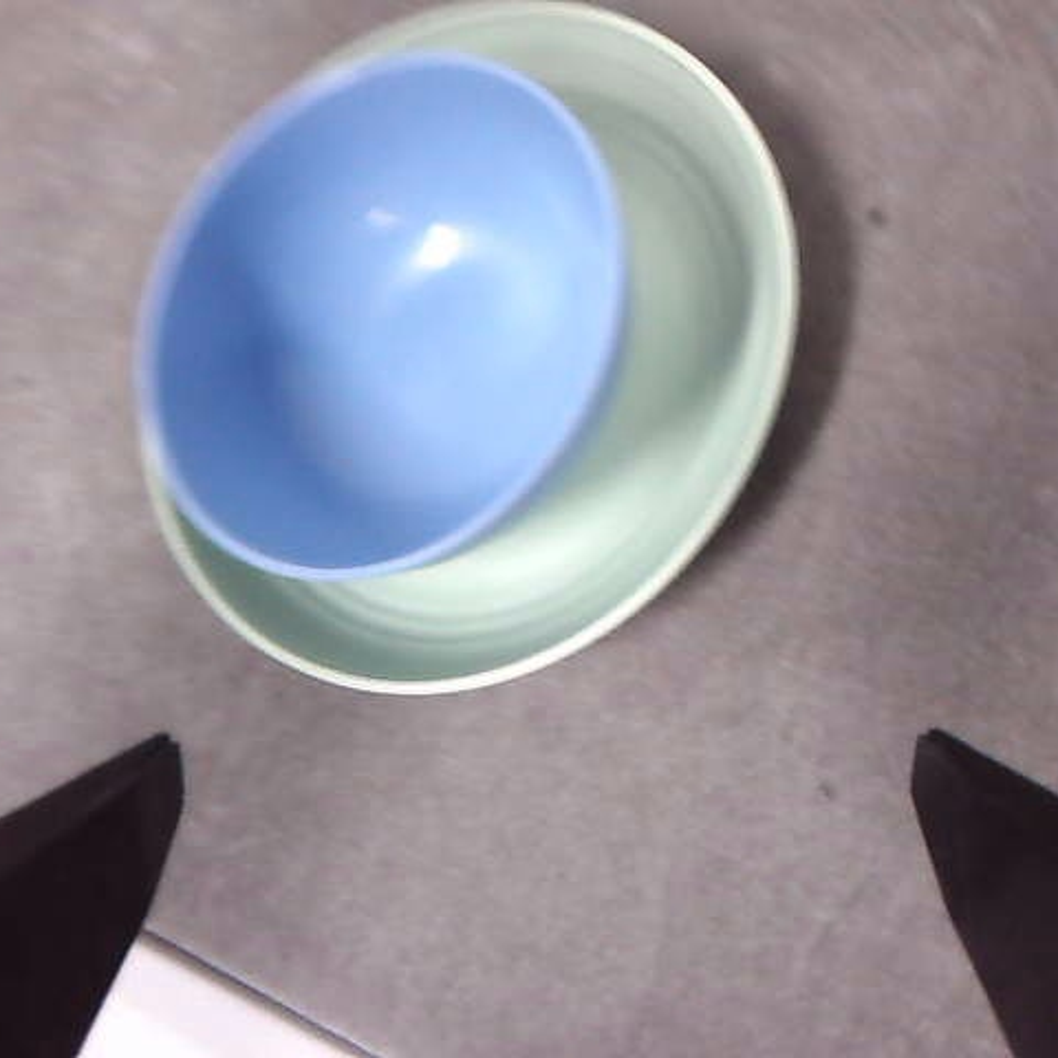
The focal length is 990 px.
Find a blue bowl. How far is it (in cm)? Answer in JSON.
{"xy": [384, 307], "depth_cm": 30.7}
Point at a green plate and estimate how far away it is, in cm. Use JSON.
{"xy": [521, 600], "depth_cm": 27.5}
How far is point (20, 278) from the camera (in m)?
0.377
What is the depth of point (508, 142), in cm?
26.4
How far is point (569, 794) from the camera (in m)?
0.265
